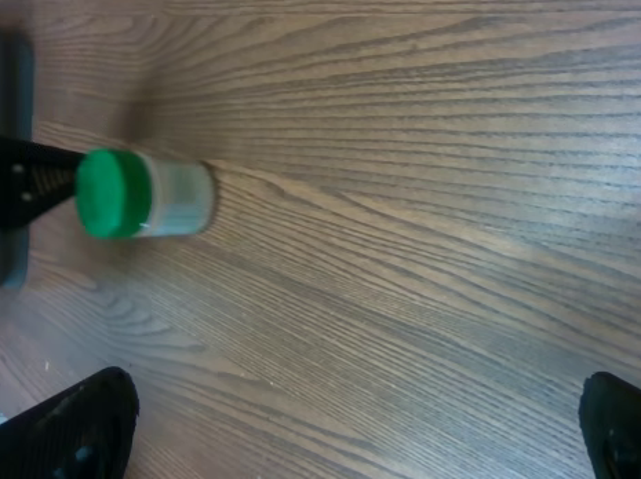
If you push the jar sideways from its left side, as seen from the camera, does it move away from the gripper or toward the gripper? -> toward the gripper
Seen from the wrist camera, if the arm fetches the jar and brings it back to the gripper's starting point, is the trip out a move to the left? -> yes
